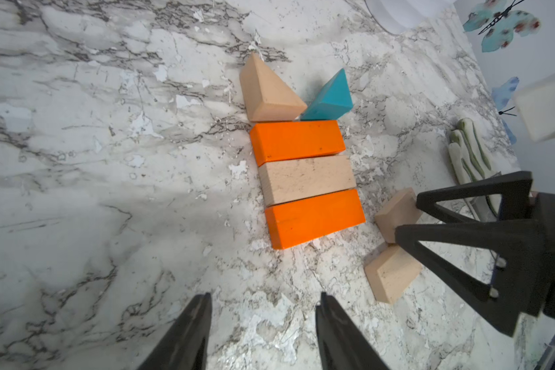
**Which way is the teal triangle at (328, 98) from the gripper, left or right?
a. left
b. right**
b

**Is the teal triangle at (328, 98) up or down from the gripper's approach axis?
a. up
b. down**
a

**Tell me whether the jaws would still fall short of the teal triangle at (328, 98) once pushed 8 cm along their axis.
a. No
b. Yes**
b

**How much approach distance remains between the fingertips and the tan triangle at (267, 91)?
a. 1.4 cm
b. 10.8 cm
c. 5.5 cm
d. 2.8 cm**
b

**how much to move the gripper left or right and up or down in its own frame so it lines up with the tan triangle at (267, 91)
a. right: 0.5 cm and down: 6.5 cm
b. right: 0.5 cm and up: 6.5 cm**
b

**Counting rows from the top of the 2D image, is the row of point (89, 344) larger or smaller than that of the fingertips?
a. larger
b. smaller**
a

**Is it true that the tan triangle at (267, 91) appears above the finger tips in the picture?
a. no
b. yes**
b

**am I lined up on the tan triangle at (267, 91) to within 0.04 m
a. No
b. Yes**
a

